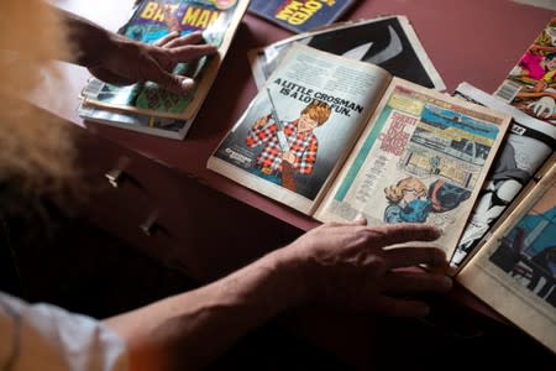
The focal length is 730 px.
the open comic book at (361, 144) distance from lens (centimeters): 90.5
distance camera to the spot at pixel (252, 19) (centimeters): 106.1
measured depth of the spot at pixel (334, 30) (centimeters): 101.2
real distance the spot at pixel (12, 3) to the open comic book at (361, 144) (centimeters): 43.1
distance from camera to the spot at pixel (512, 250) (centimeters): 81.0
the spot at pixel (12, 3) distance from lens (centimeters): 75.8
